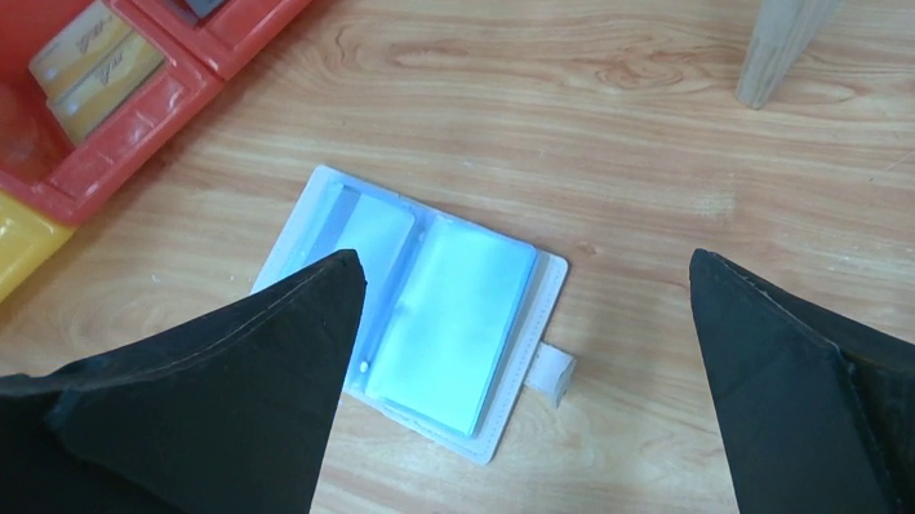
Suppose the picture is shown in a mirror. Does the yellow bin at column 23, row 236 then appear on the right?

Yes.

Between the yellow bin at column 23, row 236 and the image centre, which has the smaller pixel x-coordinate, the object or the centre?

The object.

